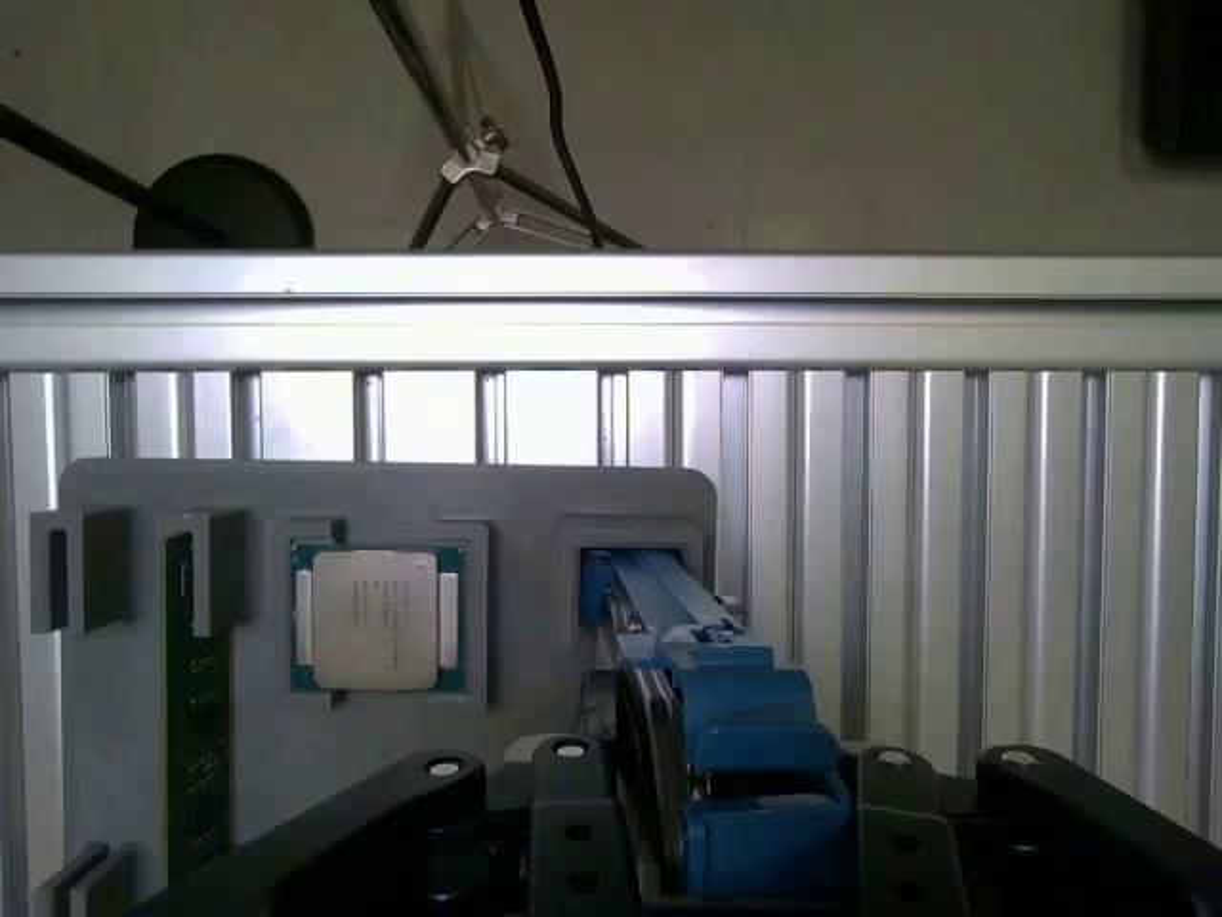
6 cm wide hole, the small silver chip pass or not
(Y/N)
Y
